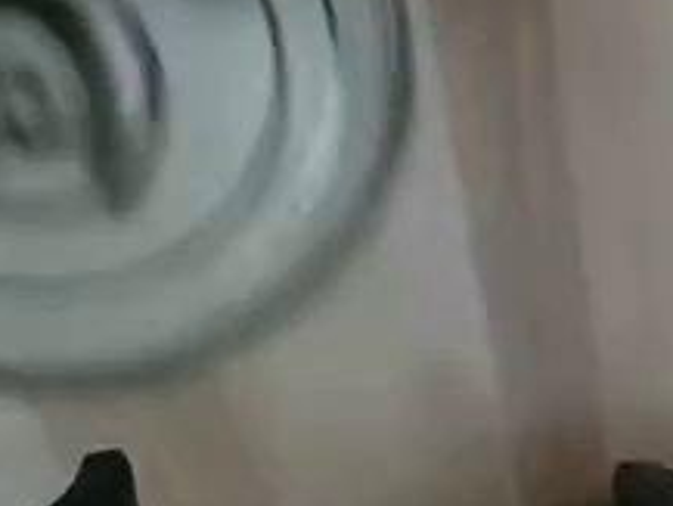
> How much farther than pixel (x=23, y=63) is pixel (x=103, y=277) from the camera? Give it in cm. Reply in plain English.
2.5 centimeters, approximately.
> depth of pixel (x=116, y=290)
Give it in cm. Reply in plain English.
18.4 centimeters, roughly.
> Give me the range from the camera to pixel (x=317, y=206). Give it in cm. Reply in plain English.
18.1 centimeters.
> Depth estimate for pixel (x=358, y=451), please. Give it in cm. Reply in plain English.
Around 22.0 centimeters.
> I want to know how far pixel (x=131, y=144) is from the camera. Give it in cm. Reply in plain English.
The camera is 16.8 centimeters from pixel (x=131, y=144).
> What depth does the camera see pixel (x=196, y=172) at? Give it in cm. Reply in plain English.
Roughly 17.3 centimeters.
